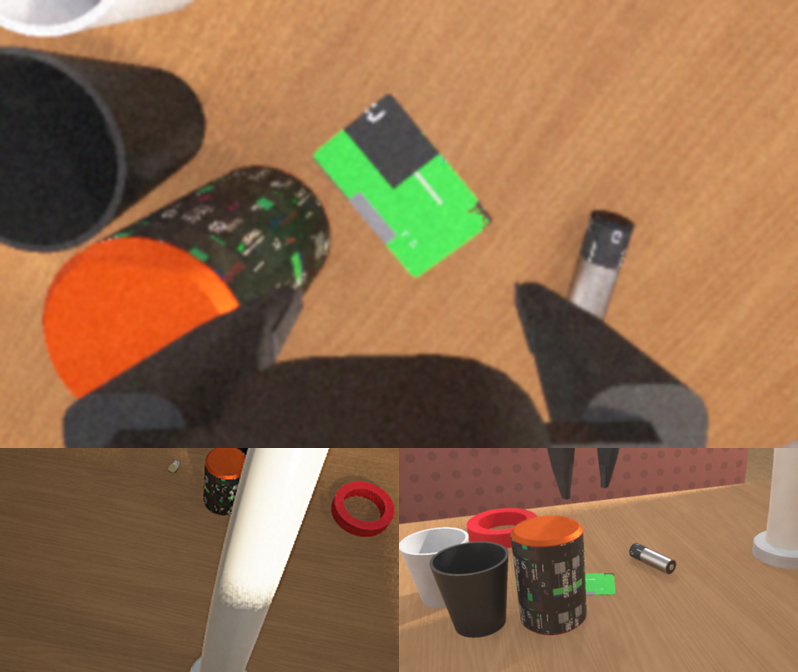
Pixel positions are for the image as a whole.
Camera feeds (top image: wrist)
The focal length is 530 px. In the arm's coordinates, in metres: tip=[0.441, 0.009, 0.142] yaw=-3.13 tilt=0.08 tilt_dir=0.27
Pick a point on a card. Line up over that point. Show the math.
Card: at (401, 184)
Where the gripper would land: (437, 188)
Offset right in the image ≈ -0.019 m
Offset up in the image ≈ 0.002 m
Image right, in the arm's axes = (cos(yaw), sin(yaw)) = (cos(-3.13), sin(-3.13)) = (-1.000, -0.012)
Image up, in the arm's axes = (-sin(yaw), cos(yaw)) = (0.012, -1.000)
Move = offset right × image right + offset up × image up = -0.019 × (-1.000, -0.012) + 0.002 × (0.012, -1.000) = (0.019, -0.002) m
New position = tip + move = (0.441, 0.009) + (0.019, -0.002) = (0.460, 0.007) m
Length of the move = √(0.019² + (-0.002)²) = 0.019 m
Lined up before moving (within 0.02 m)? 0.019 < 0.02, so yes
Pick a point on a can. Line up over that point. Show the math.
Can: at (182, 272)
Where the gripper would land: (437, 188)
Offset right in the image ≈ -0.075 m
Offset up in the image ≈ 0.003 m
Image right, in the arm's axes = (cos(yaw), sin(yaw)) = (cos(-3.13), sin(-3.13)) = (-1.000, -0.012)
Image up, in the arm's axes = (-sin(yaw), cos(yaw)) = (0.012, -1.000)
Move = offset right × image right + offset up × image up = -0.075 × (-1.000, -0.012) + 0.003 × (0.012, -1.000) = (0.075, -0.002) m
New position = tip + move = (0.441, 0.009) + (0.075, -0.002) = (0.516, 0.007) m
Length of the move = √(0.075² + (-0.002)²) = 0.075 m
Lined up before moving (within 0.02 m)? 0.075 ≥ 0.02, so no
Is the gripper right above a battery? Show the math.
Battery: at (601, 260)
Where the gripper would land: (437, 188)
Offset right in the image ≈ 0.080 m
Offset up in the image ≈ -0.030 m
Image right, in the arm's axes = (cos(yaw), sin(yaw)) = (cos(-3.13), sin(-3.13)) = (-1.000, -0.012)
Image up, in the arm's axes = (-sin(yaw), cos(yaw)) = (0.012, -1.000)
Move = offset right × image right + offset up × image up = 0.080 × (-1.000, -0.012) + (-0.030) × (0.012, -1.000) = (-0.080, 0.029) m
New position = tip + move = (0.441, 0.009) + (-0.080, 0.029) = (0.361, 0.038) m
Length of the move = √((-0.080)² + 0.029²) = 0.085 m
Lined up (within 0.02 m)? 0.085 ≥ 0.02, so no
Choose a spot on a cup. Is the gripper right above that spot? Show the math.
Cup: at (55, 142)
Where the gripper would land: (437, 188)
Offset right in the image ≈ -0.178 m
Offset up in the image ≈ 0.031 m
Image right, in the arm's axes = (cos(yaw), sin(yaw)) = (cos(-3.13), sin(-3.13)) = (-1.000, -0.012)
Image up, in the arm's axes = (-sin(yaw), cos(yaw)) = (0.012, -1.000)
Move = offset right × image right + offset up × image up = -0.178 × (-1.000, -0.012) + 0.031 × (0.012, -1.000) = (0.178, -0.029) m
New position = tip + move = (0.441, 0.009) + (0.178, -0.029) = (0.619, -0.020) m
Length of the move = √(0.178² + (-0.029)²) = 0.180 m
Lined up (within 0.02 m)? 0.180 ≥ 0.02, so no
